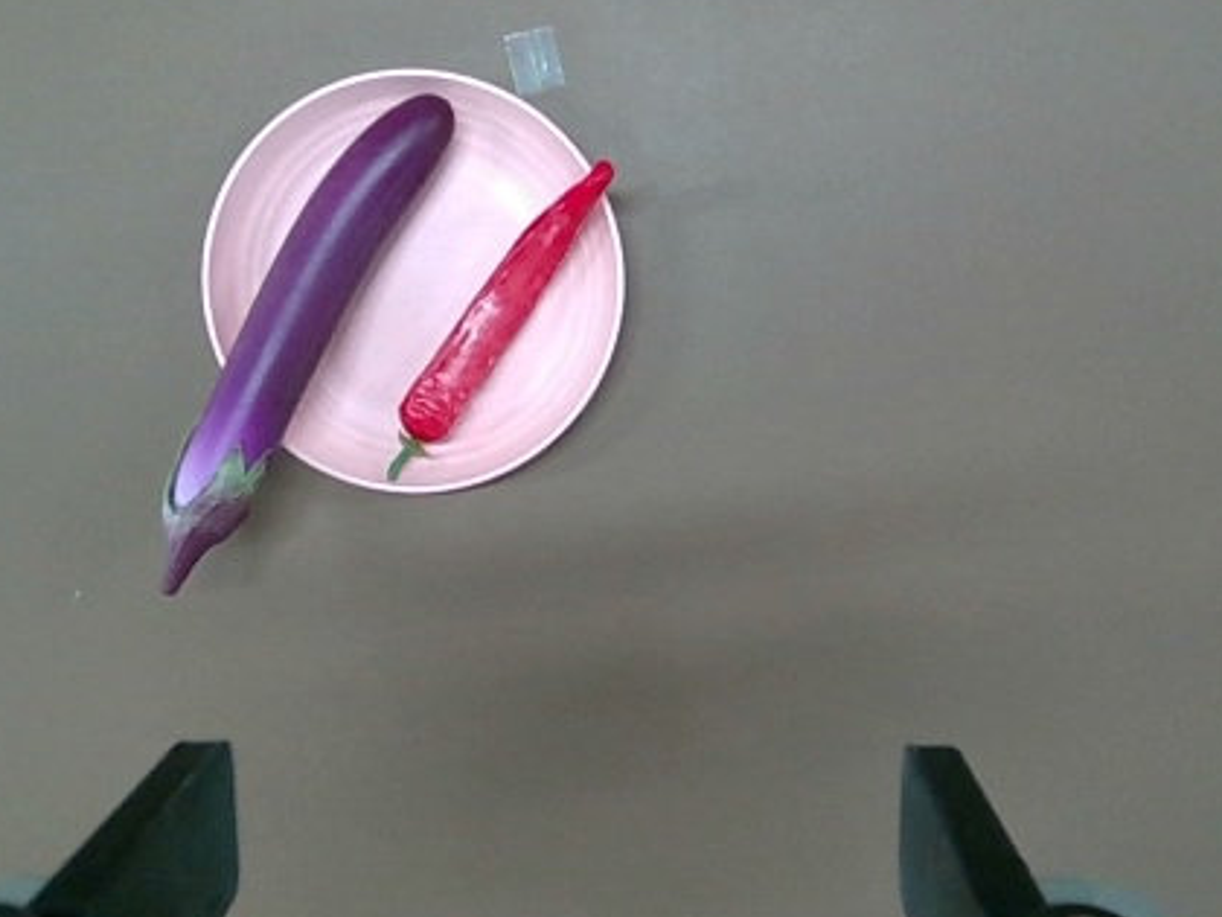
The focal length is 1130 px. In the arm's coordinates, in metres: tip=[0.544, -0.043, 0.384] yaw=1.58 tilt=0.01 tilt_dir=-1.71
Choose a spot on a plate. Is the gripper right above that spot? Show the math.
Plate: pixel (562, 365)
Going straight down, the gripper lands at: (634, 403)
Gap right in the picture ≈ -0.034 m
Gap up in the picture ≈ 0.020 m
Picture right, in the arm's axes = (cos(yaw), sin(yaw)) = (cos(1.58), sin(1.58)) = (-0.009, 1.000)
Picture up, in the arm's axes = (-sin(yaw), cos(yaw)) = (-1.000, -0.009)
Move = gap right × picture right + gap up × picture up = -0.034 × (-0.009, 1.000) + 0.020 × (-1.000, -0.009) = (-0.020, -0.034) m
Target = tip + move = (0.544, -0.043) + (-0.020, -0.034) = (0.524, -0.077) m
Distance to move = √((-0.020)² + (-0.034)²) = 0.039 m
Lined up (within 0.02 m)? 0.039 ≥ 0.02, so no
